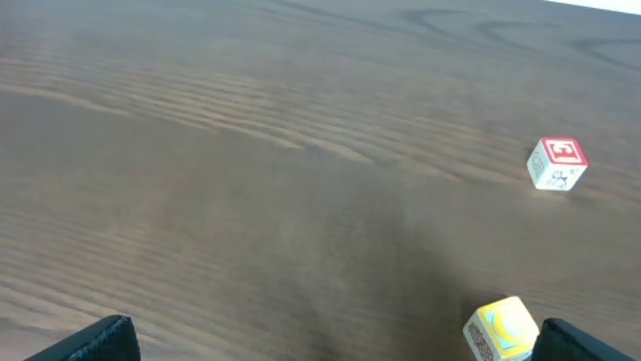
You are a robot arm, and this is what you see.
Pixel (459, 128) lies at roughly 15.5 in from the camera.
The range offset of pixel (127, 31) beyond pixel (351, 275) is 7.1 in.
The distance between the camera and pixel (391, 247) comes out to 12.2 in.
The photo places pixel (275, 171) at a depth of 13.9 in.
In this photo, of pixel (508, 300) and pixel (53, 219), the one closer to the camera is pixel (508, 300).
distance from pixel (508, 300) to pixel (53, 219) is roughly 12.5 in
